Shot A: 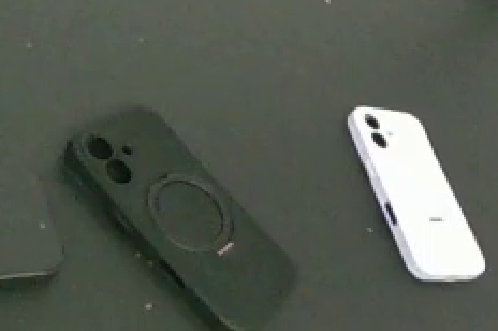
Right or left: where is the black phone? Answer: Left
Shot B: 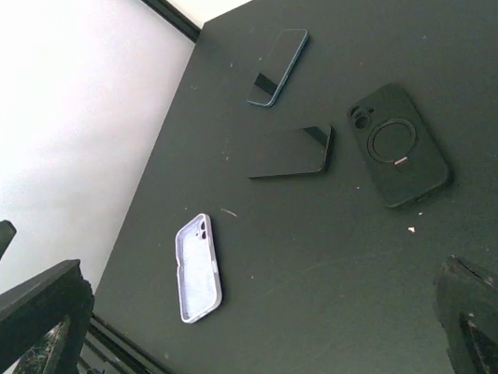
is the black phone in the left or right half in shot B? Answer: Right
